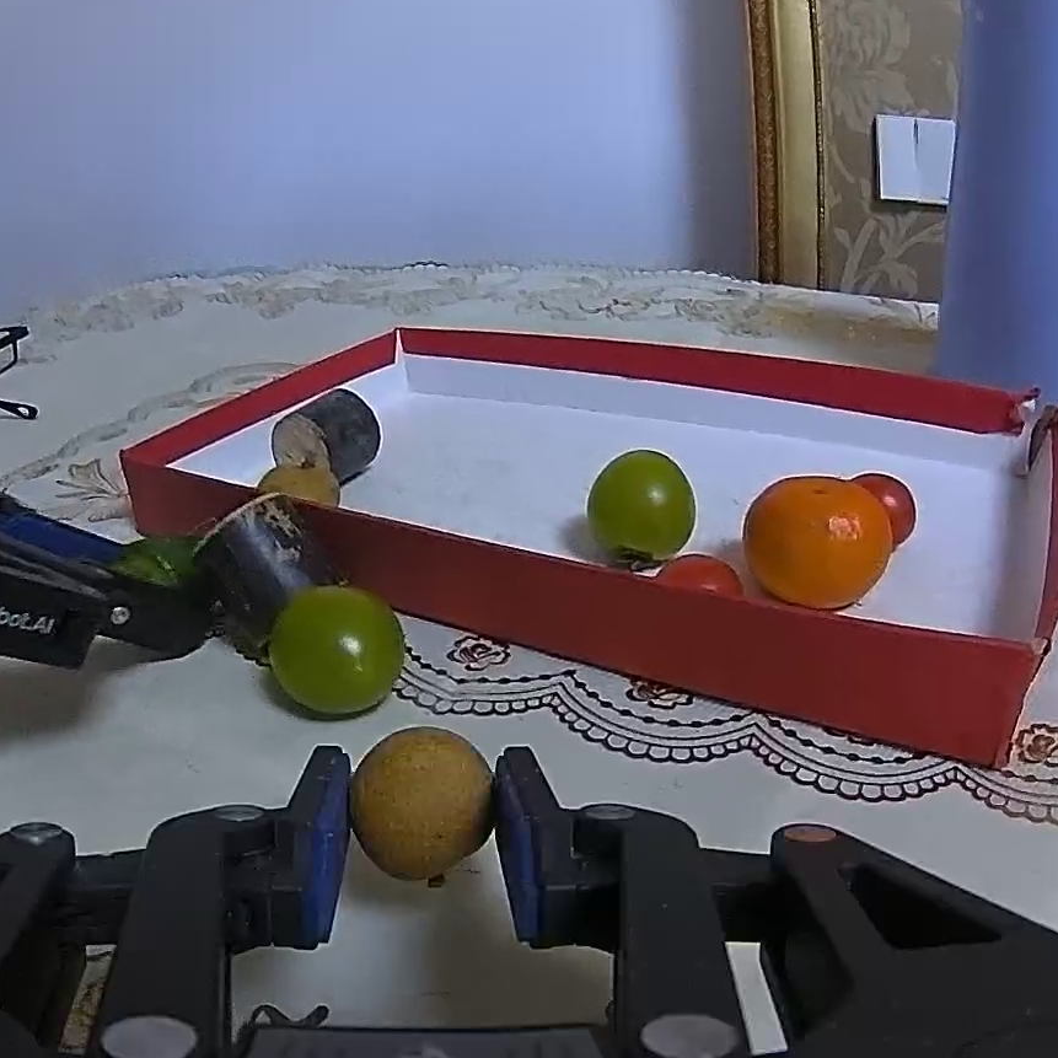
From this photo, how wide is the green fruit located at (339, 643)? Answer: 1.4 in
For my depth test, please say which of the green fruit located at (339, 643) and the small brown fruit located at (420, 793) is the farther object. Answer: the green fruit
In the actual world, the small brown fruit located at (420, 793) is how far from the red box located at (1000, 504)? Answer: 11.0 in
